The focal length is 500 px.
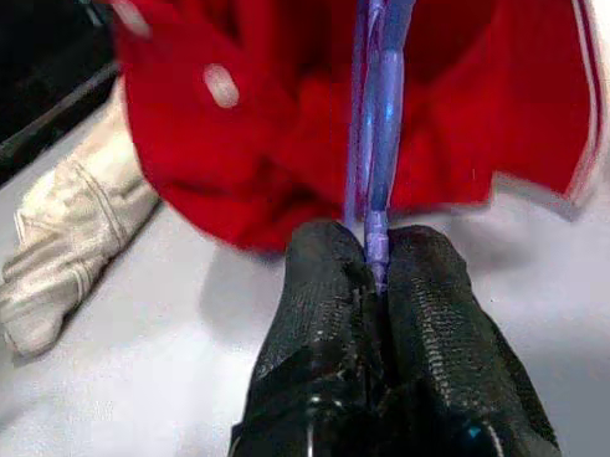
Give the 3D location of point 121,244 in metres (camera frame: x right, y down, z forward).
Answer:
(-0.149, 0.012, 0.421)

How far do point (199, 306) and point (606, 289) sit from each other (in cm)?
21.7

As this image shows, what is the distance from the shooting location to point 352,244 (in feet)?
0.271

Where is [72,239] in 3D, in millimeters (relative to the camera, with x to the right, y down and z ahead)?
(-181, 8, 406)

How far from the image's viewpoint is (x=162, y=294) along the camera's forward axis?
0.340 meters

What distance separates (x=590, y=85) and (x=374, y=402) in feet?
0.619

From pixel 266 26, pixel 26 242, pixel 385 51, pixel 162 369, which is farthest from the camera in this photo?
pixel 26 242

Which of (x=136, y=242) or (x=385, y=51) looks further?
(x=136, y=242)

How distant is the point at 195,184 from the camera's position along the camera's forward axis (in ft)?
0.874

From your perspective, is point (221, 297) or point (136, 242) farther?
point (136, 242)

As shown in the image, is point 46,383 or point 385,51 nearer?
point 385,51

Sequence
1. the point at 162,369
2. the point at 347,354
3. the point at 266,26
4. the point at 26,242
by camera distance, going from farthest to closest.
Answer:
the point at 26,242, the point at 162,369, the point at 266,26, the point at 347,354

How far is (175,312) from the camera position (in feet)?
1.041

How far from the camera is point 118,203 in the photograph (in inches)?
17.12

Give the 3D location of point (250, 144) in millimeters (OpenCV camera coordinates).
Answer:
(-26, -41, 244)

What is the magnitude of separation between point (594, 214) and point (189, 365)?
213 mm

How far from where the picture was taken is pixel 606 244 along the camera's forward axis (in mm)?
203

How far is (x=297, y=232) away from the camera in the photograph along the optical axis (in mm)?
87

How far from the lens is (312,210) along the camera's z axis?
0.285 metres

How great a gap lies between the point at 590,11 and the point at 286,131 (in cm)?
13.4

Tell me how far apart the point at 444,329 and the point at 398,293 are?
0.010m

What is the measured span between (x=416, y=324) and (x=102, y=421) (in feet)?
0.836

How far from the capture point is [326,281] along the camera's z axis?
0.233 ft
